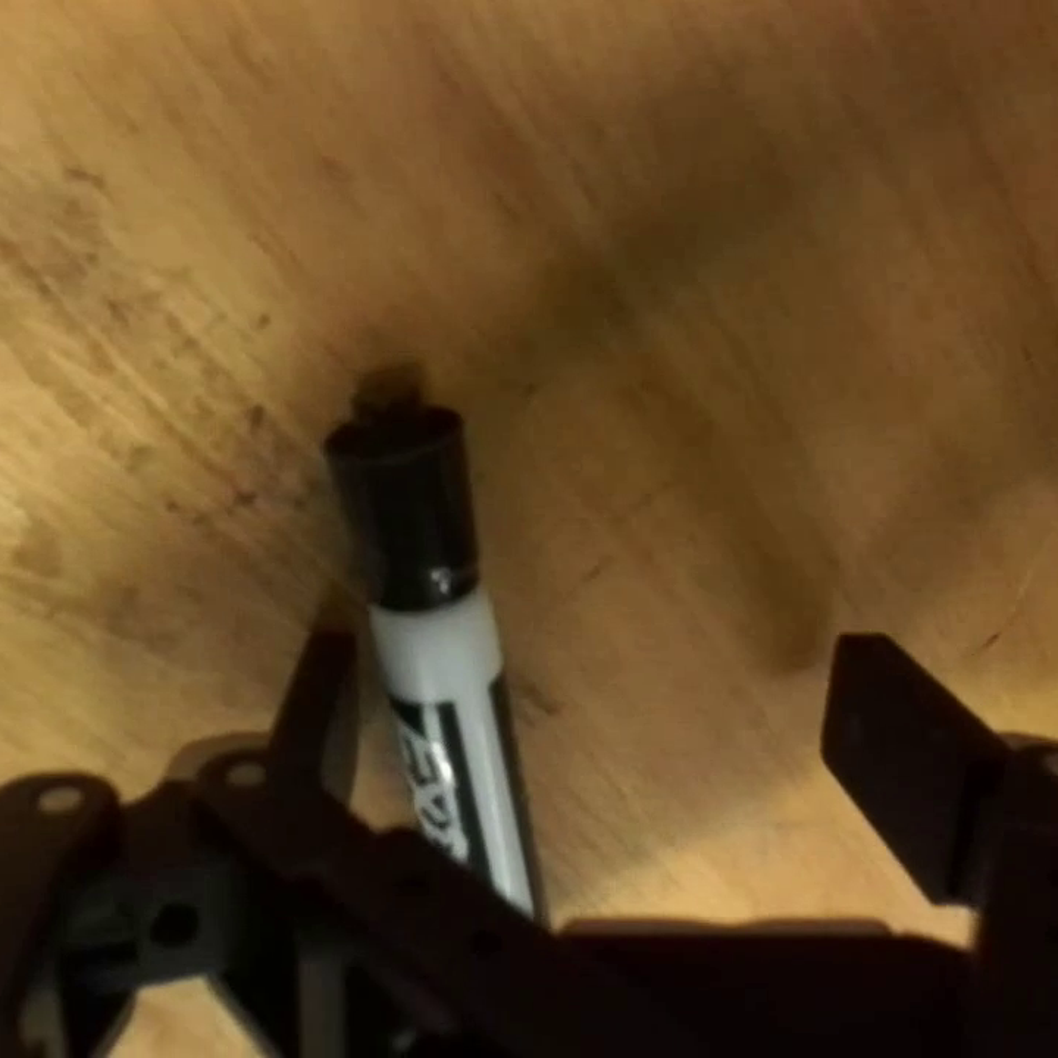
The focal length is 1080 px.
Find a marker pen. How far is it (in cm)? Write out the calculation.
Position in the image: (396, 445)
Opposite edges: (382, 676), (500, 656)
Size in pixels = sqrt((500 - 382)^2 + (676 - 656)^2) = 120 px
Actual size: about 1.6 cm
Depth = focal length * actual size / size in pixels = 1080 * 1.6 / 120 = 14.4 cm
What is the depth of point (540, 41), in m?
0.129
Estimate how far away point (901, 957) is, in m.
0.093
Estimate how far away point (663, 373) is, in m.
0.147
